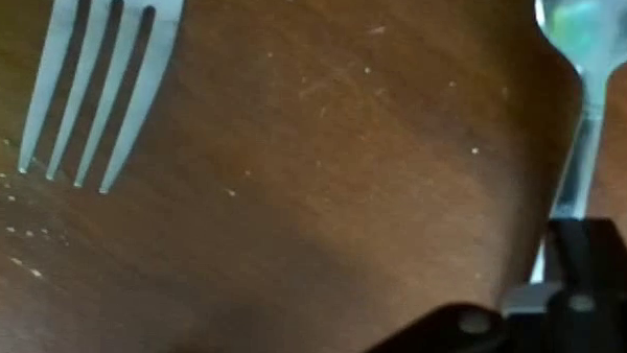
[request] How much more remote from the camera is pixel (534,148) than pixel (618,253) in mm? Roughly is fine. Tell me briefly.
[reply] Depth difference is 31 millimeters.
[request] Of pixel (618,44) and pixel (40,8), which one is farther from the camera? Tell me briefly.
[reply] Pixel (40,8) is farther.
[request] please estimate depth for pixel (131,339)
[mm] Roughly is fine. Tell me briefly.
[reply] Around 217 millimeters.
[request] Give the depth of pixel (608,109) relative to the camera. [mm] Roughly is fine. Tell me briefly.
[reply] Around 165 millimeters.
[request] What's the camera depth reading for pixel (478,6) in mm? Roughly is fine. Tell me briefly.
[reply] The depth is 163 millimeters.
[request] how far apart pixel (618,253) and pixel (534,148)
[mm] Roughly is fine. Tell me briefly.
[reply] roughly 38 millimeters
